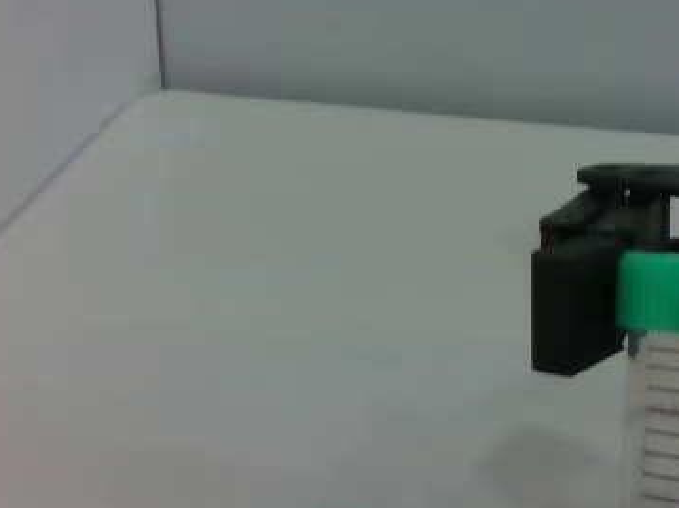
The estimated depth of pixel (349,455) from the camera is 46.6 centimetres.
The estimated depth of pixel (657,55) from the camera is 71.5 centimetres.
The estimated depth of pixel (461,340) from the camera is 53.7 centimetres.
